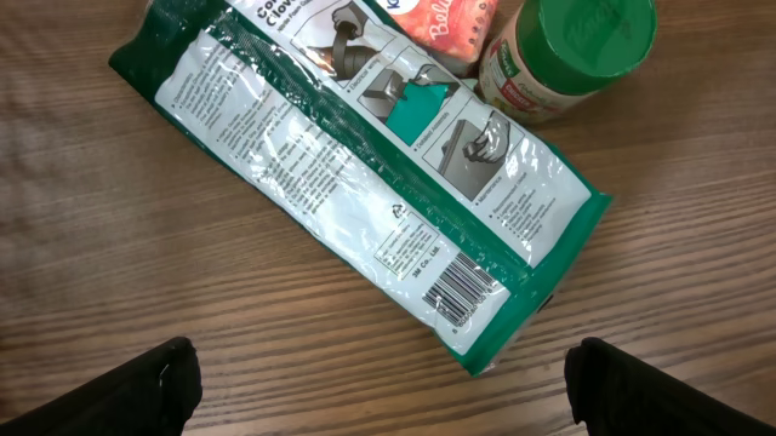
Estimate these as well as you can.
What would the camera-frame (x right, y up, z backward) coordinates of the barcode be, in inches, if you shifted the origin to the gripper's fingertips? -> (1.6, -0.4, -5.3)
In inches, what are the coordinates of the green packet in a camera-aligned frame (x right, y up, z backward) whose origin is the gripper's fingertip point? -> (1.4, 1.7, -5.1)
